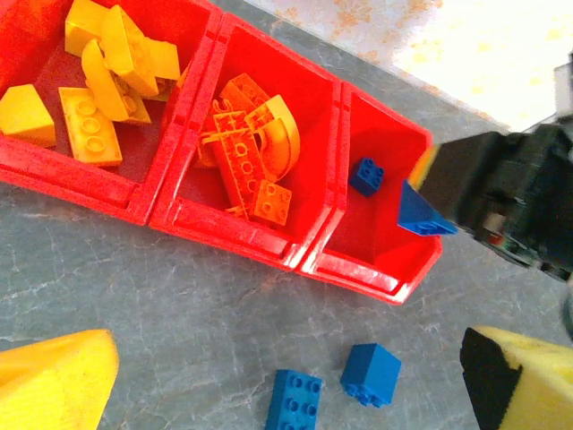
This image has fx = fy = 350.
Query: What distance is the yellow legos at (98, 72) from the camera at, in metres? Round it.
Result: 0.26
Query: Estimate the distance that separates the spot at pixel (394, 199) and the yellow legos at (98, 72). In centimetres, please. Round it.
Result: 30
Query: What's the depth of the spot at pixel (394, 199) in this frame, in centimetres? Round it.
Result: 38
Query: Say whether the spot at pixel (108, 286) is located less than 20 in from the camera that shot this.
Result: yep
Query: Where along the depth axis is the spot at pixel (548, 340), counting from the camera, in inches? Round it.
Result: 19
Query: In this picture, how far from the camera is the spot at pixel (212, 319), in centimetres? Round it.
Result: 27
